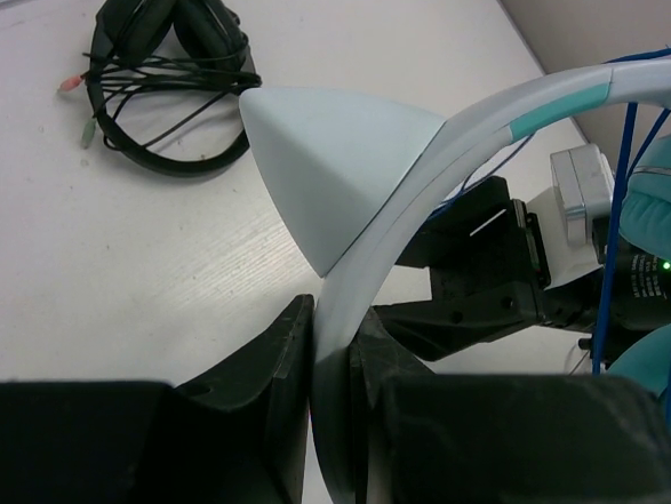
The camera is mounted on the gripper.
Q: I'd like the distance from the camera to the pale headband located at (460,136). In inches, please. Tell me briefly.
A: Its depth is about 3.9 inches.
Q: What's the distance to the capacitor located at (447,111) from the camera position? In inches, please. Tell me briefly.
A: I can't spot any capacitor.
